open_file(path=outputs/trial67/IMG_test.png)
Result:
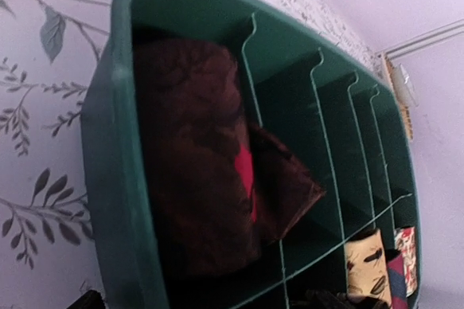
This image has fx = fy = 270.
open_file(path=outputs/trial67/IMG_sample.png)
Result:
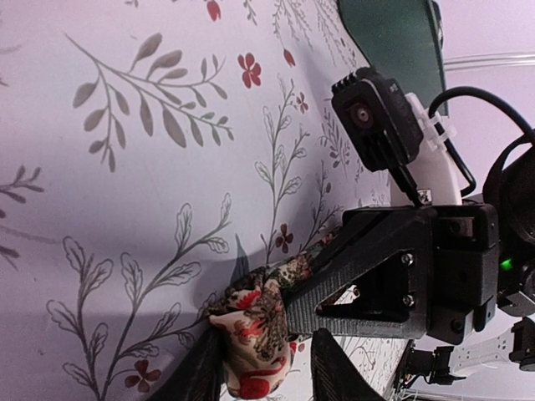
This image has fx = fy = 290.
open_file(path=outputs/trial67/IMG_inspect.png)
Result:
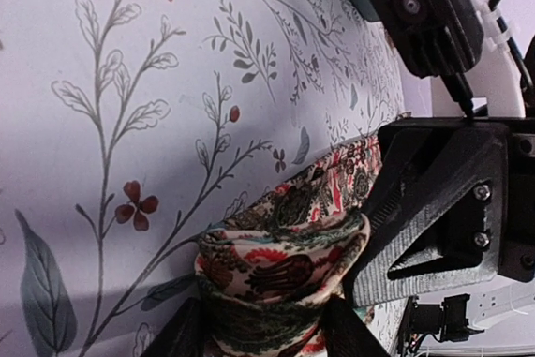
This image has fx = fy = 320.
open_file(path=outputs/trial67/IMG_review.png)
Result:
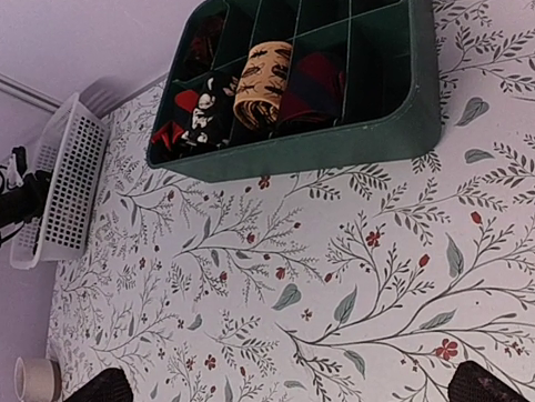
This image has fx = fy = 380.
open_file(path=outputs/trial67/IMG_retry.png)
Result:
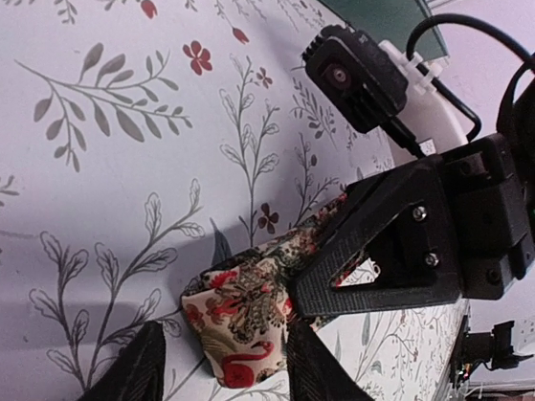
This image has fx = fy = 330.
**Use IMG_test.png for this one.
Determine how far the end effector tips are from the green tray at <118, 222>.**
approx. 1.8 inches

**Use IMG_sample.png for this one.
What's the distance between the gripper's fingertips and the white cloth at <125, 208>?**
approx. 2.6 inches

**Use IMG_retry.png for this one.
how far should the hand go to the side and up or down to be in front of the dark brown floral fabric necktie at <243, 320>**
right by 0.2 inches; up by 0.1 inches

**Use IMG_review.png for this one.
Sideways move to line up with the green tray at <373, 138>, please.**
right by 2.3 inches

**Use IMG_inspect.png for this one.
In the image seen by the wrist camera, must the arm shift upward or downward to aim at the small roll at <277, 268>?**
up

